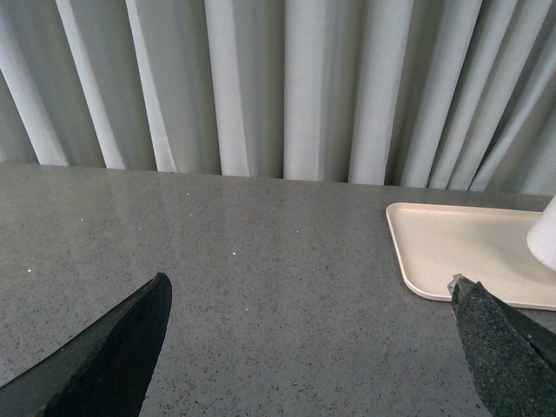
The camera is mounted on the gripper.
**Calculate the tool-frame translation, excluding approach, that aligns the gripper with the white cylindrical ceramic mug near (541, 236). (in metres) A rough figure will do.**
right: 0.29, down: 0.15

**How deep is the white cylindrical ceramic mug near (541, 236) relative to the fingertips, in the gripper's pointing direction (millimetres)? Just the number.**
250

